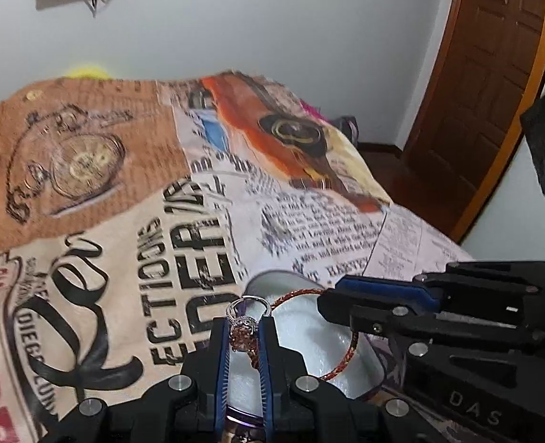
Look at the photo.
Work out whether the spot at pixel <214, 42> or the spot at pixel <281, 369> is the more distant one.
The spot at pixel <214, 42>
Measure how far the spot at pixel <446, 127> and the spot at pixel <214, 42> are from each other.
~151.4 cm
i need the depth for the spot at pixel <294, 209>
~28.5 cm
